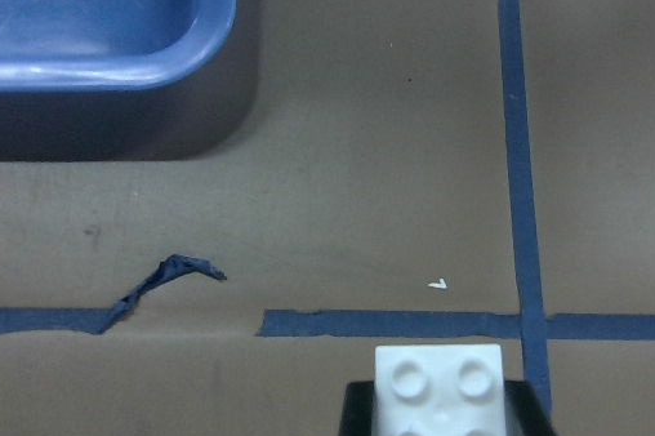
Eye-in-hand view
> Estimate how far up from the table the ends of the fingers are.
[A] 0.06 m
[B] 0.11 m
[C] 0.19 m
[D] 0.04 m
A
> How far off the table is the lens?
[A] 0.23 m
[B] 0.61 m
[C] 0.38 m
A
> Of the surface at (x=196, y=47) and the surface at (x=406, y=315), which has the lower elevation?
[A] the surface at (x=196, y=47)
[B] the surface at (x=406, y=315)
B
